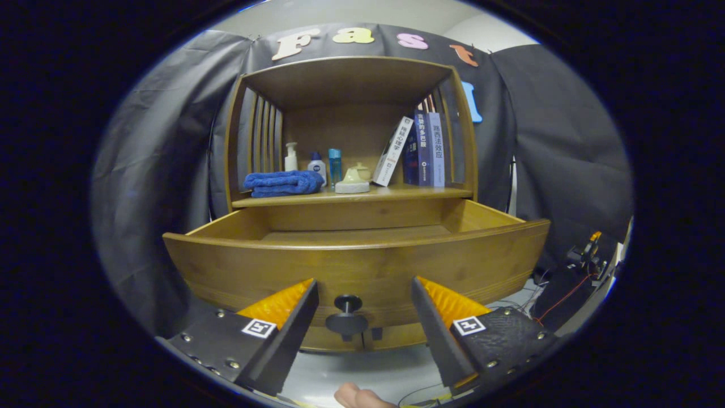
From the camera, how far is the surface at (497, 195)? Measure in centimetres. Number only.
85.5
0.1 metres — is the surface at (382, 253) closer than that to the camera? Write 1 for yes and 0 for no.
0
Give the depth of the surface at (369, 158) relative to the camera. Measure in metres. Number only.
0.680
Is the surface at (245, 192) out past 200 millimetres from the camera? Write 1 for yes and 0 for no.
1
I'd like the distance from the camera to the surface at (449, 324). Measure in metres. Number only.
0.074
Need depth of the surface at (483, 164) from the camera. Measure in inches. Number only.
30.5
